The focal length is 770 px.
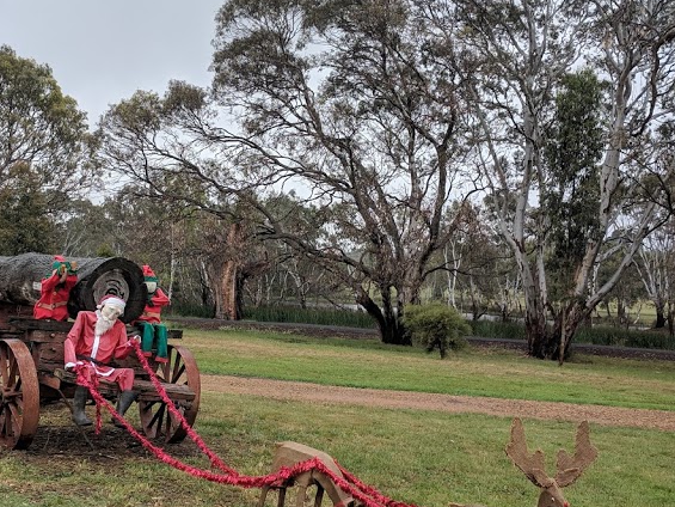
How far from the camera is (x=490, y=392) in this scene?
1572 centimetres

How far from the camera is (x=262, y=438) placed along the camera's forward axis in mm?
8517

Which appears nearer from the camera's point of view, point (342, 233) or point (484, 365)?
point (484, 365)

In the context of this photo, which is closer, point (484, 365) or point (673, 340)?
point (484, 365)

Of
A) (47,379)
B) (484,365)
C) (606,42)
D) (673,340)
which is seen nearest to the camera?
(47,379)

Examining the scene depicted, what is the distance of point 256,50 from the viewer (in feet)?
95.4

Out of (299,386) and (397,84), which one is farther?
(397,84)

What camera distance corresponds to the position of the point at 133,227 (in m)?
39.5

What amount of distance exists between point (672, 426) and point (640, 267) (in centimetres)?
3947

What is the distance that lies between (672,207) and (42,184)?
2805 centimetres

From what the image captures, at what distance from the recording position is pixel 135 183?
103ft

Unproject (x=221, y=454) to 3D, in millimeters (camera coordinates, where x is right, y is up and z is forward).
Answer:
(-1150, -1999, 7485)

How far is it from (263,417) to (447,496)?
383 centimetres

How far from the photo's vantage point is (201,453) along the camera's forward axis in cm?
737

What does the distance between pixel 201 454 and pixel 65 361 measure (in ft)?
5.19

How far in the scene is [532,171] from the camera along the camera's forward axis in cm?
3019

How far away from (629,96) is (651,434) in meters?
20.1

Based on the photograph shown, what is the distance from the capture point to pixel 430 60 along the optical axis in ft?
93.9

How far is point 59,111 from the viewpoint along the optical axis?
38.9 metres

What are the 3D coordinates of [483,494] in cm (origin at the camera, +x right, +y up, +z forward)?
(130, -215, 687)

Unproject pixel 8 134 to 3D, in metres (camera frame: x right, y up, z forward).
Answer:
(-16.57, 5.99, 38.47)

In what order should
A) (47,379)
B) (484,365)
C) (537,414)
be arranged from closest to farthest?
(47,379) < (537,414) < (484,365)

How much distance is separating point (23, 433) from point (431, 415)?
678cm
